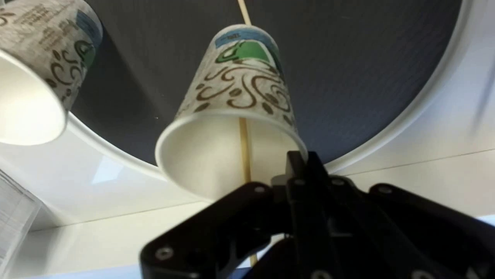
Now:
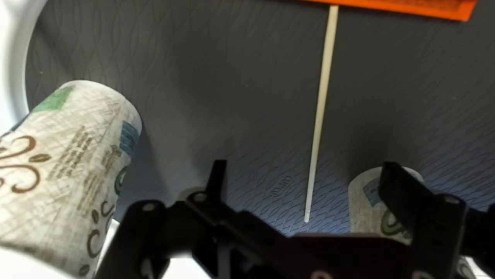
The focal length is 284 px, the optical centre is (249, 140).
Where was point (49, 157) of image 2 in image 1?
[14, 14]
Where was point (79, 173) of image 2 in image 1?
[39, 25]
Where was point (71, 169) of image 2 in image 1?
[32, 21]
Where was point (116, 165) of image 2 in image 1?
[74, 34]
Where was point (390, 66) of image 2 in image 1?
out of view
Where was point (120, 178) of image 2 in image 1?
[81, 46]
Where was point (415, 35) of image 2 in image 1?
out of view
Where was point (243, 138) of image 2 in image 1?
[182, 14]
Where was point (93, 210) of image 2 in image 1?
[54, 50]
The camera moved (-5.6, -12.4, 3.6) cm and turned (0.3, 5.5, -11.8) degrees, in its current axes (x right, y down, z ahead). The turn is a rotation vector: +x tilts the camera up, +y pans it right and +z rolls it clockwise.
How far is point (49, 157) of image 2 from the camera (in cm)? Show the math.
In image 1: (14, 14)
Lens distortion: small
Without the rotation = (14, 14) rotated by (-0.3, -5.5, 11.8) degrees = (0, -47)
Parallax in y = -47 - 157 = -204 px
Pixels from centre = -47 - 140 = -187 px
Depth = (focal length × move down - pixels from centre × move ahead) / parallax = (284 × (-12.4) - (-187) × 3.6) / (-204) = (-3521.6 - (-673.2)) / (-204) = -2848.4 / (-204) = 14.0 cm
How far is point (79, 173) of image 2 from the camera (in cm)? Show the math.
In image 1: (39, 25)
Lens distortion: small
Without the rotation = (39, 25) rotated by (-0.3, -5.5, 11.8) degrees = (25, -28)
Parallax in y = -28 - 173 = -201 px
Pixels from centre = -28 - 140 = -168 px
Depth = (focal length × move down - pixels from centre × move ahead) / parallax = (284 × (-12.4) - (-168) × 3.6) / (-201) = (-3521.6 - (-604.8)) / (-201) = -2916.8 / (-201) = 14.5 cm
